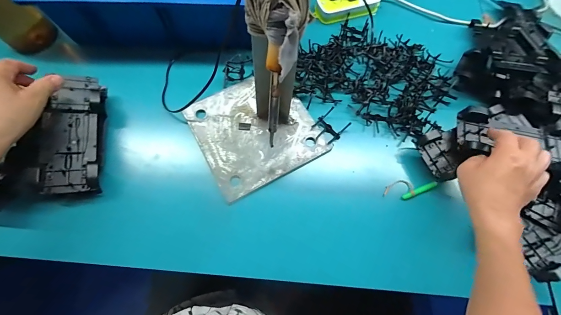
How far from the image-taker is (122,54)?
20.90 inches

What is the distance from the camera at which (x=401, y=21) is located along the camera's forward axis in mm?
564

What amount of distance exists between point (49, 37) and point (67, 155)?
328mm

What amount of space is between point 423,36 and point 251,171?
458mm

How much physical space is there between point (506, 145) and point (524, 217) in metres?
0.147

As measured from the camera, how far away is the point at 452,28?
21.55 inches

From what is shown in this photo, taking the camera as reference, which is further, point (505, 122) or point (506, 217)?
point (505, 122)

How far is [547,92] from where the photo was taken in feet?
1.495

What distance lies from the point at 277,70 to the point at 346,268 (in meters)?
0.314

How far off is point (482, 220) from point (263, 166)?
11.89 inches

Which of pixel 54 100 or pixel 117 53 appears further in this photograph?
pixel 117 53

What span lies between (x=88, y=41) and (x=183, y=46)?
18.5 cm

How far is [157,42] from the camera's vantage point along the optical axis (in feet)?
1.651

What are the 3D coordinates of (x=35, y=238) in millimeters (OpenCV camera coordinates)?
(-361, 120, 384)

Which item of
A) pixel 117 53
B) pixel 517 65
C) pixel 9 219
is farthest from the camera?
pixel 117 53

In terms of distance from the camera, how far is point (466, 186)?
33.8 cm

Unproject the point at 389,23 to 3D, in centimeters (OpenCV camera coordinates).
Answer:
(23.5, -29.0, 56.2)

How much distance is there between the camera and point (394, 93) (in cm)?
48.5

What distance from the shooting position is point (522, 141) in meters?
0.337

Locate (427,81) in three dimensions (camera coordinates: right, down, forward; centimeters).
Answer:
(26.4, -13.7, 47.1)

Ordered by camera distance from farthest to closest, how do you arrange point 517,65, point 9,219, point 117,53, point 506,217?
point 117,53
point 517,65
point 9,219
point 506,217

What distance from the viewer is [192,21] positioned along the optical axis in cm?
50.1
